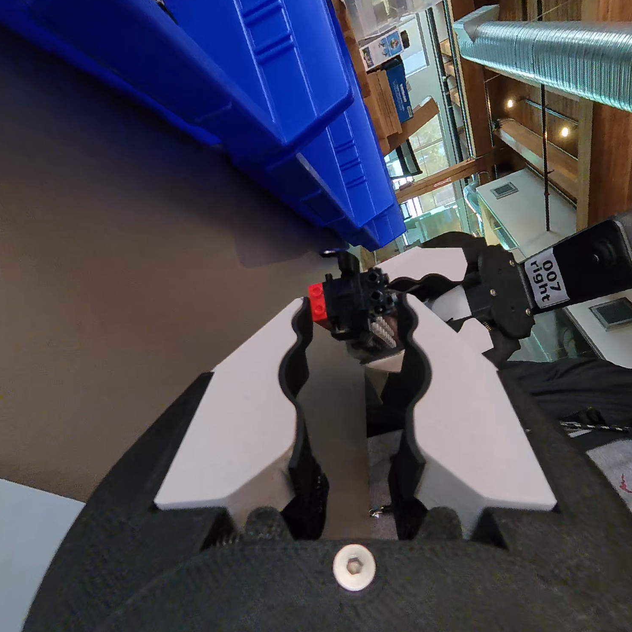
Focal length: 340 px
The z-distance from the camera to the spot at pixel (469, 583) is 4 cm.
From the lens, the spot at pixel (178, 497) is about 7 cm away.
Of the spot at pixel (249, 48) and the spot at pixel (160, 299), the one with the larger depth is the spot at pixel (249, 48).
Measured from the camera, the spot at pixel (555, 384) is 36 cm away.
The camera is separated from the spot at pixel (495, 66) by 427 cm.
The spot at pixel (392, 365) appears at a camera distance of 19 cm.
